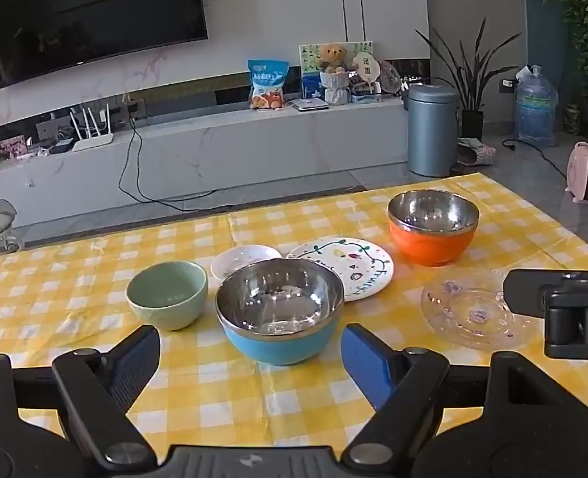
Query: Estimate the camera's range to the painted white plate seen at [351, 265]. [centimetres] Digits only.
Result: 55.1
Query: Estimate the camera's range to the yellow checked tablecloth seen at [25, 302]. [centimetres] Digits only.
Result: 52.2
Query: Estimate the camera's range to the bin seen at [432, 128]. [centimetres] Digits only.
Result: 174.3
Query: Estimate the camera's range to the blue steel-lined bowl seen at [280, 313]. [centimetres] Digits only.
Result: 42.6
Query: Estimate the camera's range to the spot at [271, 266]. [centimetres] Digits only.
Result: 45.1
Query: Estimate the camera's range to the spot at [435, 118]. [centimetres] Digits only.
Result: 172.0
